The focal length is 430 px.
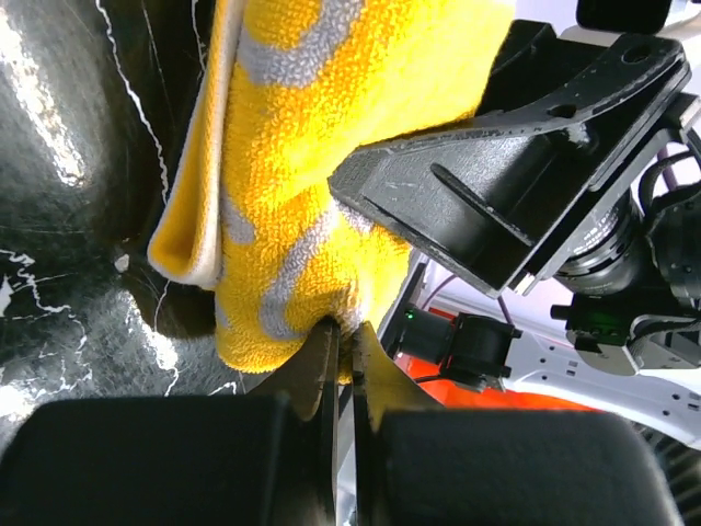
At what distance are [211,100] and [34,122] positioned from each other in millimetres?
35

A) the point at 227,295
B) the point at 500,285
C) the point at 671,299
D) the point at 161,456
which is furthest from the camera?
the point at 671,299

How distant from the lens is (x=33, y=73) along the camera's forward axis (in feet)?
0.249

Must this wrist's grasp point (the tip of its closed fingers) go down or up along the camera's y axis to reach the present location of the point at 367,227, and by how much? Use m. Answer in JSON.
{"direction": "up", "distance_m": 0.032}

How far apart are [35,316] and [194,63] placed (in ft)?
0.234

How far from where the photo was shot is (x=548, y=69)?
0.172 m

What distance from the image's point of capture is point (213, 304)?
155 mm

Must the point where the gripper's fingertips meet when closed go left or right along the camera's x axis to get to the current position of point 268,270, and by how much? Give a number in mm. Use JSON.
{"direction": "left", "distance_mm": 21}

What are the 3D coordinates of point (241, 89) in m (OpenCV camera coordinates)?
(-0.025, -0.040, 0.095)

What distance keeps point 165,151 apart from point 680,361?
1.015 feet

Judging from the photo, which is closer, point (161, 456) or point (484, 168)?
point (161, 456)

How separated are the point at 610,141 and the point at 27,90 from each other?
0.163 metres

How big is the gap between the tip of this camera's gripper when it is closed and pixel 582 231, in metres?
0.099

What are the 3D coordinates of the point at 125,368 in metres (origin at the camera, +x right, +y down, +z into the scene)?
(-0.065, 0.029, 0.122)

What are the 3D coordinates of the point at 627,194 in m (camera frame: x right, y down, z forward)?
(0.129, -0.034, 0.199)

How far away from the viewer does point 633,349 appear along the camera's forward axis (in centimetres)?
25.4

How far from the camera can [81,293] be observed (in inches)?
3.94

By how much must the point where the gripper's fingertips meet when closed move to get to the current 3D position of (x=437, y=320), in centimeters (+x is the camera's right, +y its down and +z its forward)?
(11.1, 4.9, 39.7)

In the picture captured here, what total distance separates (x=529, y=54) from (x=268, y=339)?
150mm

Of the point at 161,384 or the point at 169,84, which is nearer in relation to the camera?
the point at 169,84

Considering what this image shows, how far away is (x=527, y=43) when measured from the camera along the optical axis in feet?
0.557

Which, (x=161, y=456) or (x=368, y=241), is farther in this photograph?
(x=368, y=241)

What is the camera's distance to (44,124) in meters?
0.080

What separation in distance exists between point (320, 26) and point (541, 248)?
12.1 cm

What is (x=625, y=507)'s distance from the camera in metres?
0.029

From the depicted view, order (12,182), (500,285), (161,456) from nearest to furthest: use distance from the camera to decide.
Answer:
(161,456) → (12,182) → (500,285)

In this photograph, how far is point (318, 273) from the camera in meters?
0.123
